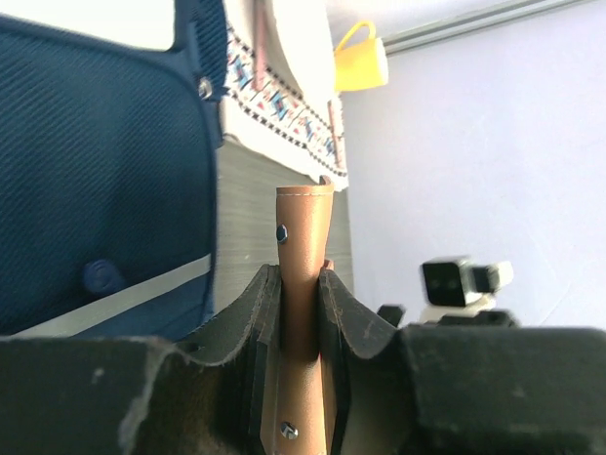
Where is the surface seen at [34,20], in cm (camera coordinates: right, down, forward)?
(-8.7, -6.7, 12.4)

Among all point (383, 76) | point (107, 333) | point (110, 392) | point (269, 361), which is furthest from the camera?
point (383, 76)

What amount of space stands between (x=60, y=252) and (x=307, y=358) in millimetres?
96

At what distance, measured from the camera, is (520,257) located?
0.662 meters

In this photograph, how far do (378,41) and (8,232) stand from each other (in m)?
0.677

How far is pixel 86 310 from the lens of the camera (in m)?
0.145

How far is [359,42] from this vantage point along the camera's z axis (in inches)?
29.28

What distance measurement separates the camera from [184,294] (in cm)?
19.5

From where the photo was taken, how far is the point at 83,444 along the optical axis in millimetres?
29

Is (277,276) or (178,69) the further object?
(178,69)

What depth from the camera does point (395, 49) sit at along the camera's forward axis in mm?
769

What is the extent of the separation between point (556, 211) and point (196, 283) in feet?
2.172

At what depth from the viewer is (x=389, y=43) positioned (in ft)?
2.515

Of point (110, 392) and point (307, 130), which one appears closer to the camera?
point (110, 392)

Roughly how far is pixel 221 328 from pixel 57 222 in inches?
3.42

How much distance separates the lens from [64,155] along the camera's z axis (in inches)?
5.30

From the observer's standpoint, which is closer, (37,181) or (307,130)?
(37,181)

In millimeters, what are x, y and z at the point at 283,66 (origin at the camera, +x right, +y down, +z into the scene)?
(-25, -210, 501)

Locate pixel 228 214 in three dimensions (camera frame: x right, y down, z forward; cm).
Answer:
(-7.6, -1.3, 39.5)

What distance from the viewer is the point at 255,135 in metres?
0.450

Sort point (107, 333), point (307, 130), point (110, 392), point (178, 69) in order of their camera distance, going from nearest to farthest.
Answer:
point (110, 392), point (107, 333), point (178, 69), point (307, 130)

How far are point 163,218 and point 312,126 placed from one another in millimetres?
479

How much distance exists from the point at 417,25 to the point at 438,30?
4.2cm
